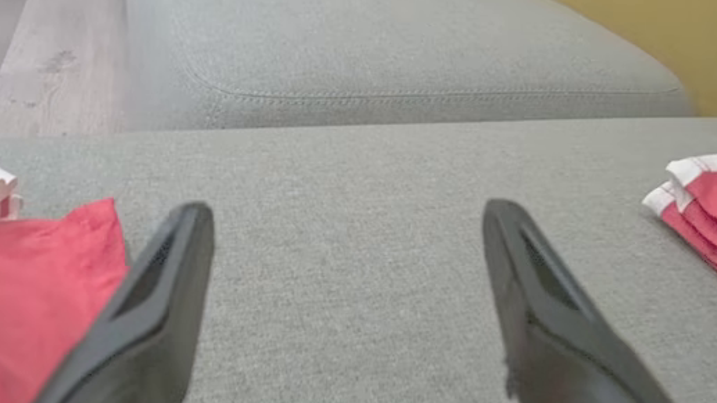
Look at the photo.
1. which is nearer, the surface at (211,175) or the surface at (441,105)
The surface at (211,175).
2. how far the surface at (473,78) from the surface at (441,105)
Approximately 4.7 cm.
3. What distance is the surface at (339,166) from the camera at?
Approximately 36.1 cm.
